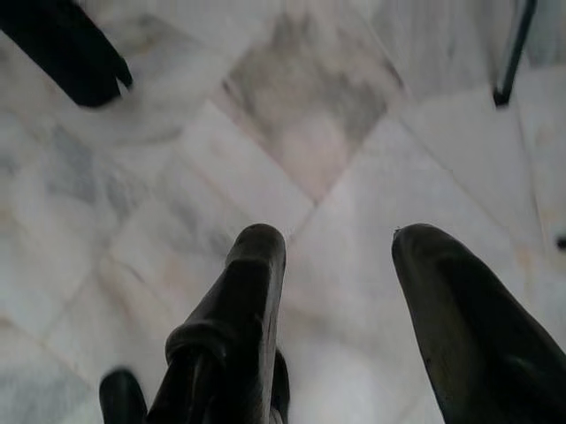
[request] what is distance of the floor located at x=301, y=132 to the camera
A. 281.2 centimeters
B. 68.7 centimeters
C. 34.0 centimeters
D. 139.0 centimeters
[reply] B
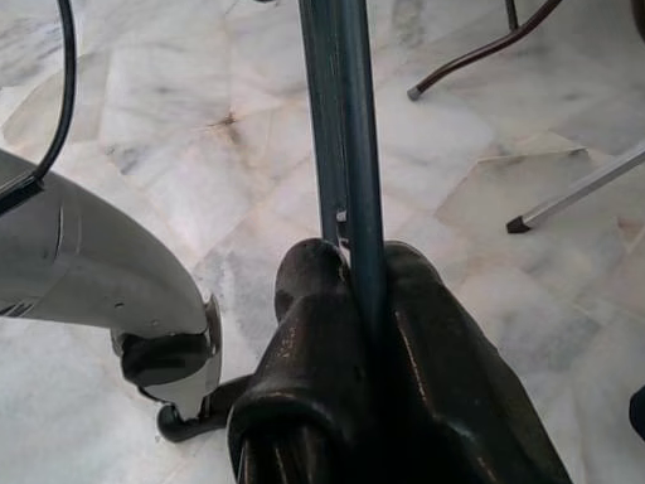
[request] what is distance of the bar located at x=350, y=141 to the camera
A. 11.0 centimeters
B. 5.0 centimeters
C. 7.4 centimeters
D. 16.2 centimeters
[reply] C
